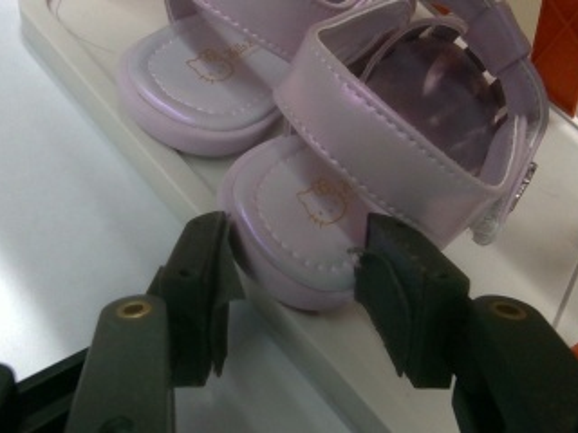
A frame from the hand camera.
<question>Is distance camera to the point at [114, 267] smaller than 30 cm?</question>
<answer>yes</answer>
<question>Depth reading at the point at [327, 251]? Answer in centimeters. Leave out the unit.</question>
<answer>9.6</answer>
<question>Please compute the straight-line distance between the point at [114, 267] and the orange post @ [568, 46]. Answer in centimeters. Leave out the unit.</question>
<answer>28.7</answer>
